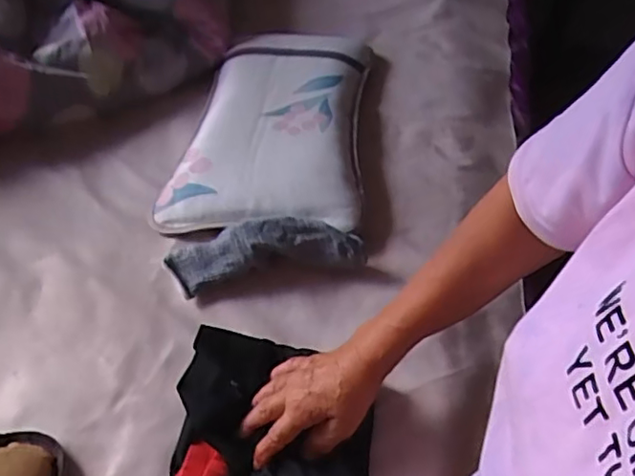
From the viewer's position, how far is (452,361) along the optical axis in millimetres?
618

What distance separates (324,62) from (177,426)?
60.0 cm

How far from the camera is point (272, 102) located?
0.825m

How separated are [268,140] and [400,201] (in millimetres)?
192

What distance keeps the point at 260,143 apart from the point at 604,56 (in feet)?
4.383

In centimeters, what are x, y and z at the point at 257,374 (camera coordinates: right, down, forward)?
(-5.8, 13.2, 56.9)

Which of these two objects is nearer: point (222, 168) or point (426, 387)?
point (426, 387)

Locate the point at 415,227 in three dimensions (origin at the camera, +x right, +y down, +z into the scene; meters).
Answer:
(0.125, -0.013, 0.750)

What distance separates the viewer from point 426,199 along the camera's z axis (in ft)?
2.612

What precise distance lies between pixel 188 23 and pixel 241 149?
0.302m

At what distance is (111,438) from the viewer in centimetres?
54.9

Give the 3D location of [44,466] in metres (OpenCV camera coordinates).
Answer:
(-0.233, 0.195, 0.503)

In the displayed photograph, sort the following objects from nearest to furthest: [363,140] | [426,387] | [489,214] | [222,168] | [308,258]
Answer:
1. [489,214]
2. [426,387]
3. [308,258]
4. [222,168]
5. [363,140]

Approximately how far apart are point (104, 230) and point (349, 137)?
35.0 cm

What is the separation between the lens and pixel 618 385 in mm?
224

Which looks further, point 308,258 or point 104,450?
point 308,258

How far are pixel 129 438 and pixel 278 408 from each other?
0.483 feet

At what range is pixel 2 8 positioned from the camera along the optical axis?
83.4 centimetres

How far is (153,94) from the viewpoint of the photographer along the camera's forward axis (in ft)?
3.004

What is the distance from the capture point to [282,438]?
0.506m

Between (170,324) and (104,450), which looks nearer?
(104,450)

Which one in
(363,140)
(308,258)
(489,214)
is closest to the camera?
(489,214)

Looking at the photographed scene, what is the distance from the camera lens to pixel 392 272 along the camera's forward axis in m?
0.700
